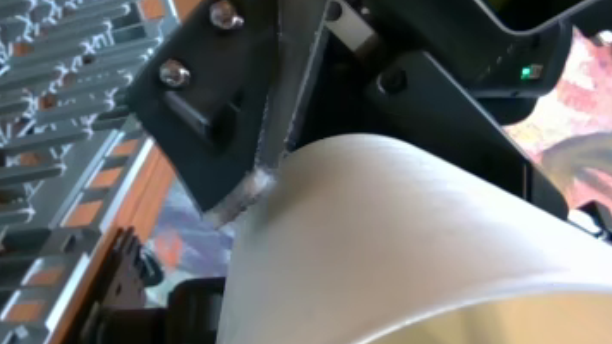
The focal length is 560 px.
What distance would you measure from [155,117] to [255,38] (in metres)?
0.03

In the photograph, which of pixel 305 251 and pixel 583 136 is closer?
pixel 305 251

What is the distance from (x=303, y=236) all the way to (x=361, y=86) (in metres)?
0.09

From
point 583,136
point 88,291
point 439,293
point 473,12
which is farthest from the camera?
point 583,136

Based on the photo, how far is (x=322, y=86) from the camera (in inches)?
6.98

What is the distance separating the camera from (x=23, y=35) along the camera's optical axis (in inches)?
17.56

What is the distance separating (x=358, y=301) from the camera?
67mm

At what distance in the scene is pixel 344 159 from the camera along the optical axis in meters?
0.11

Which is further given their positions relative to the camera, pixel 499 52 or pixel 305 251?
pixel 499 52

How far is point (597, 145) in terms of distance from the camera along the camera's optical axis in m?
1.06

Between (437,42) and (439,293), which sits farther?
(437,42)

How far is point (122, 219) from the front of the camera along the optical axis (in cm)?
63.8

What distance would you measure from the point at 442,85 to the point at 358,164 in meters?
0.07

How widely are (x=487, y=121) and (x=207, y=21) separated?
0.285 ft

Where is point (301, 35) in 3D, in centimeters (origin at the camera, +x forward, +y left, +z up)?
(12.3, 0.1, 3.0)

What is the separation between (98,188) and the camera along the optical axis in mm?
448

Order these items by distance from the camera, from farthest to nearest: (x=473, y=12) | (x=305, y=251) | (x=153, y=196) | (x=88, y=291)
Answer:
(x=153, y=196) → (x=88, y=291) → (x=473, y=12) → (x=305, y=251)

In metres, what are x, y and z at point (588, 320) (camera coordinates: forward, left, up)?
(0.113, -0.052, -0.028)

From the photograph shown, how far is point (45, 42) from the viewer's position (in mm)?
481

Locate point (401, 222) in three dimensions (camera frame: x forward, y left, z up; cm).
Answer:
(8.1, -1.3, -0.7)

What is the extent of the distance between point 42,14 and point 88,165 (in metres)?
0.15

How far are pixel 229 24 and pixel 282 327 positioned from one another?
0.08 metres

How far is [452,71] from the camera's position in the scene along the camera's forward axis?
181mm
